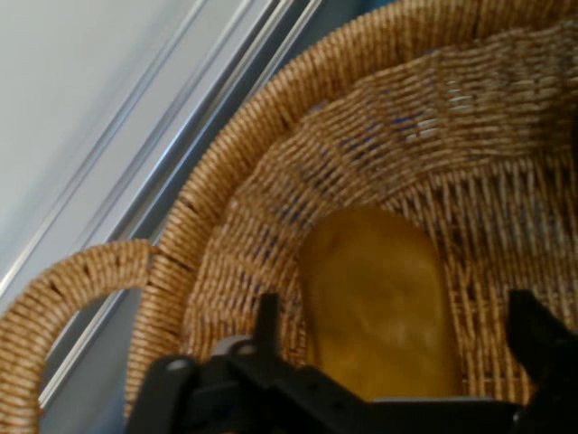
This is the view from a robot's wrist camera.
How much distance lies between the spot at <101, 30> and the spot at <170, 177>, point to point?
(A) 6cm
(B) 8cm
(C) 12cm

(C)

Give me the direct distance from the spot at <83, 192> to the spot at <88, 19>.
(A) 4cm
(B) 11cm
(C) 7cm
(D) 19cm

(B)

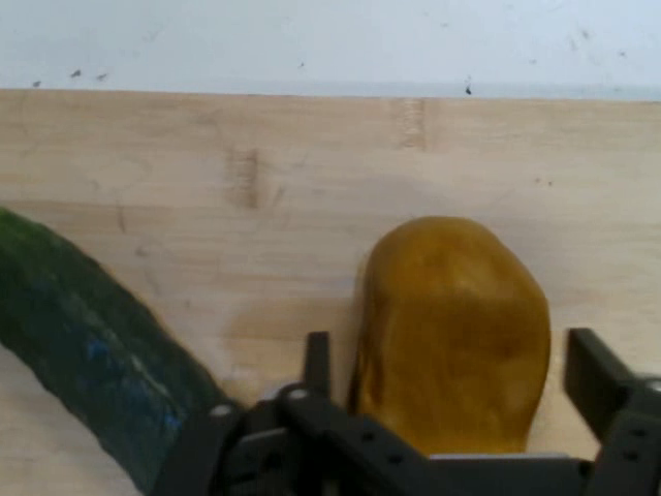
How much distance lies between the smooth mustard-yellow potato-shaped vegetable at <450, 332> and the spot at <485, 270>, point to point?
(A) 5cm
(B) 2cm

(B)

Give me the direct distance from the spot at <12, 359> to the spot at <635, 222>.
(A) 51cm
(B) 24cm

(B)

